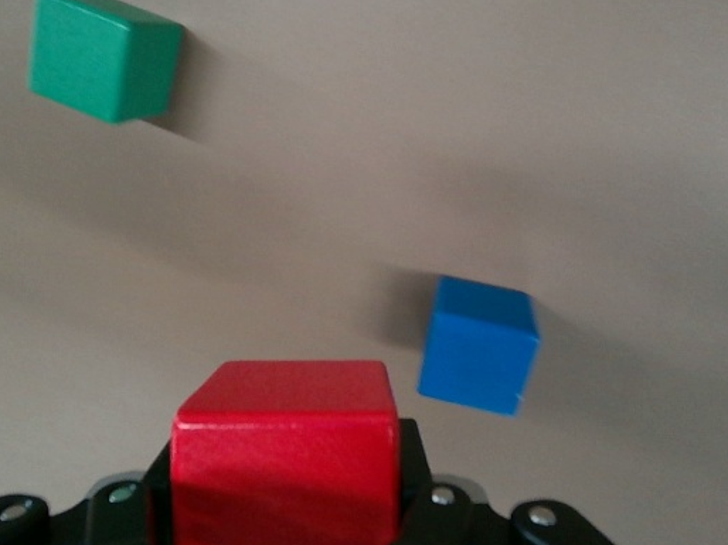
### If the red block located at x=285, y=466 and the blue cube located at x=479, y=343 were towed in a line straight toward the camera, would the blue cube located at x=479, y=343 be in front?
no

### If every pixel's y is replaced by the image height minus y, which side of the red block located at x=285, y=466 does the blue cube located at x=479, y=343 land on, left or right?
right

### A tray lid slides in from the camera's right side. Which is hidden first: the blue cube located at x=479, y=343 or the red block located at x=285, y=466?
the blue cube

